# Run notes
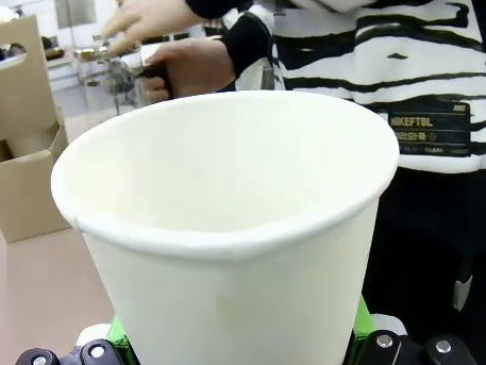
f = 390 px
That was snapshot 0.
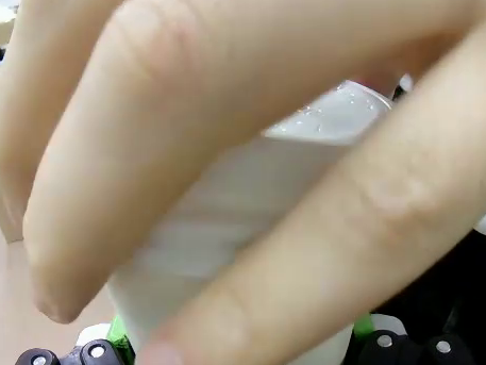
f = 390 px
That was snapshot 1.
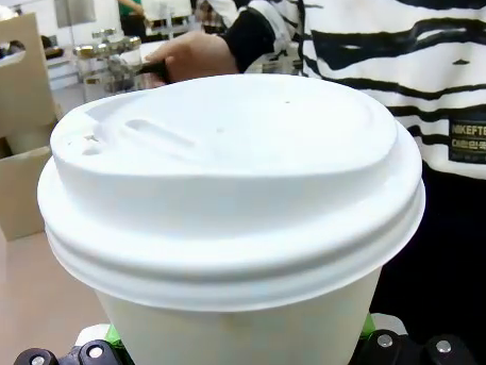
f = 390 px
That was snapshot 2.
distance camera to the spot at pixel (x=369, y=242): 0.065 m
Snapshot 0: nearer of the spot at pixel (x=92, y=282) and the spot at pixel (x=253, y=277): the spot at pixel (x=253, y=277)
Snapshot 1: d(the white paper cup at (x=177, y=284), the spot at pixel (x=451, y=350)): 0.072 m
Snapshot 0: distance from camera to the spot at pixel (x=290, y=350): 0.077 m
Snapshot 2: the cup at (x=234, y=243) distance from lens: 0.061 m
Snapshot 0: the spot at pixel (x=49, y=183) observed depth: 0.353 m
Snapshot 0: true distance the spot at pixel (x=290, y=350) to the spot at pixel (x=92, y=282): 0.272 m
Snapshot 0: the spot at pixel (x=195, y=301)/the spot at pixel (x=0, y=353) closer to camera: the spot at pixel (x=195, y=301)
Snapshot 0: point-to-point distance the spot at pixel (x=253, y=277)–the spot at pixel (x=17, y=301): 0.304 m
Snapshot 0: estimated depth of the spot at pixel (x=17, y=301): 0.281 m
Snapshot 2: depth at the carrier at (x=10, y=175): 0.332 m
